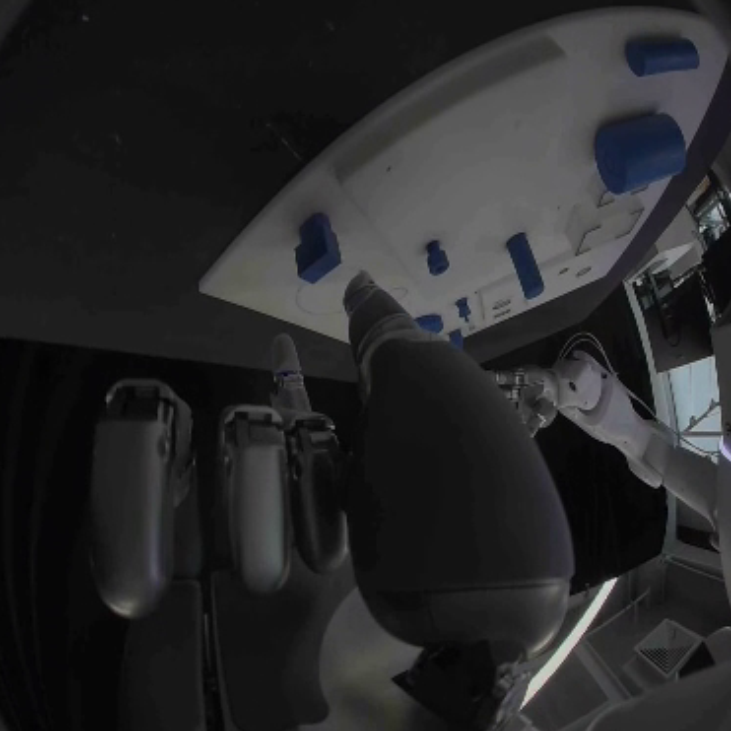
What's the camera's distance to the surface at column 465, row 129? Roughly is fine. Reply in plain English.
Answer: In camera coordinates, the surface at column 465, row 129 has a depth of 9 centimeters.
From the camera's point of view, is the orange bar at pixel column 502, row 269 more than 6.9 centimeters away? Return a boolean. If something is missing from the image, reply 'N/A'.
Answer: N/A
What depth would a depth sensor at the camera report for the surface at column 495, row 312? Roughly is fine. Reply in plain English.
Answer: From the viewpoint of this photo, the surface at column 495, row 312 is 34 centimeters away.
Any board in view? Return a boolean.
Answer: True
